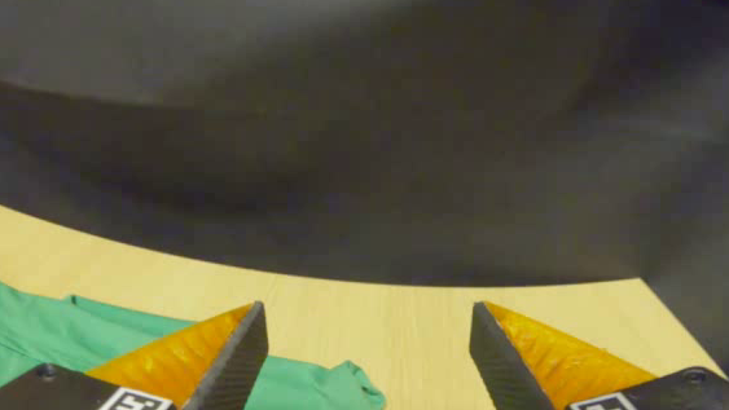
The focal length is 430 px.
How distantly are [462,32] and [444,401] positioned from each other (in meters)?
0.33

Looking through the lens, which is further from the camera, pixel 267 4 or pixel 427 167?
pixel 427 167

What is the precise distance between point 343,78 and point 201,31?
137 millimetres

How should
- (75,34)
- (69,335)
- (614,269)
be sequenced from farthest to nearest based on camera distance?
(614,269) > (75,34) > (69,335)

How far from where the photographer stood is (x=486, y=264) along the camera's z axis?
0.43m

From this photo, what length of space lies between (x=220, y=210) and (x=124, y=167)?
0.411ft

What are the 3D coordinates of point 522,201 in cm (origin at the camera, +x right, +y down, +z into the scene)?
(15.0, 0.0, 37.6)

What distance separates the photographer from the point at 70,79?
1.141 feet

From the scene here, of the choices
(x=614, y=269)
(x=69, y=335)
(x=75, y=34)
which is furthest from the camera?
(x=614, y=269)

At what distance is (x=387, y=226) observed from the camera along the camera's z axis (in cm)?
41.2

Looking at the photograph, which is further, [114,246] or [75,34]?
[114,246]

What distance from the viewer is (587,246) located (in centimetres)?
39.9

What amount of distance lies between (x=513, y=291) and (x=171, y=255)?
376 mm

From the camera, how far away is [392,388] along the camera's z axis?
0.30 metres

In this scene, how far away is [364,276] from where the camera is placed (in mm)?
454

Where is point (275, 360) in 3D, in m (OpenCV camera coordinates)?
(-0.071, 0.146, 0.310)

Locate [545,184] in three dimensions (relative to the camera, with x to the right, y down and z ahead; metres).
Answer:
(0.170, -0.017, 0.362)

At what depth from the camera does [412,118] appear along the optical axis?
340mm

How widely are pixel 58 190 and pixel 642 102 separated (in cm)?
68.1

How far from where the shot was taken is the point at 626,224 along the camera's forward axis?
375mm

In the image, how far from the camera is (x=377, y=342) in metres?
0.35

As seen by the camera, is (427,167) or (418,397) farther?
(427,167)

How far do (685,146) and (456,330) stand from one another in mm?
298
